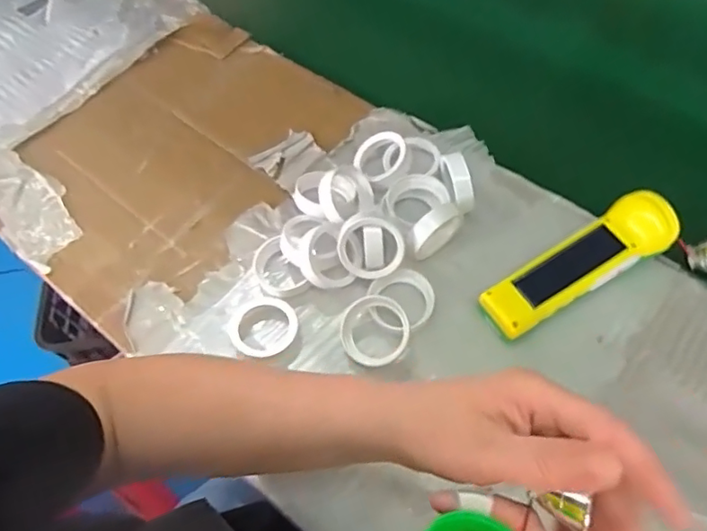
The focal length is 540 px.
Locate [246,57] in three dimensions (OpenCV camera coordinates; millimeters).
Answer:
(-120, -233, 614)

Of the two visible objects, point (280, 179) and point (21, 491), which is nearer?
point (21, 491)

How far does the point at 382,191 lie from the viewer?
19.28 inches

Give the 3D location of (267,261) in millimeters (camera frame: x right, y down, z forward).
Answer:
(-74, -3, 470)

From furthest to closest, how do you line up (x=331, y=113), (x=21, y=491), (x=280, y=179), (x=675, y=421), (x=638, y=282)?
(x=331, y=113), (x=280, y=179), (x=638, y=282), (x=675, y=421), (x=21, y=491)

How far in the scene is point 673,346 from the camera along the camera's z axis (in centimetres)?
40.7

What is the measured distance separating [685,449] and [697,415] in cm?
2.8

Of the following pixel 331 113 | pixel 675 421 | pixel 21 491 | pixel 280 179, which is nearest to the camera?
pixel 21 491

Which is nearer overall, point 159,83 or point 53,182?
point 53,182

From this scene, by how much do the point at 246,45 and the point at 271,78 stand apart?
0.057 m

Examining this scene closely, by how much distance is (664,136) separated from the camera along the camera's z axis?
59.6cm

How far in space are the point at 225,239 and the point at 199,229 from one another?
0.094ft

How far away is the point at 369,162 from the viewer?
0.522 m

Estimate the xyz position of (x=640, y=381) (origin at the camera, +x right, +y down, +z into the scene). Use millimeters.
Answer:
(211, 85, 394)

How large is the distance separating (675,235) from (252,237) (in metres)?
0.349

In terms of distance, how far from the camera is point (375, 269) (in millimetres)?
443

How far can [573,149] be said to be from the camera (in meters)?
0.645

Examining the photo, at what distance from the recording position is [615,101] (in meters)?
0.629

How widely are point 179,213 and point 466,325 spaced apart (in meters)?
0.283

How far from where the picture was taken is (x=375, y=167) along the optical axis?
20.65 inches

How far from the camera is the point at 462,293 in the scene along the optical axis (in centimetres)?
43.9

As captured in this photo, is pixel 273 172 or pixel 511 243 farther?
pixel 273 172

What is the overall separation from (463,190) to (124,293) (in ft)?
0.989
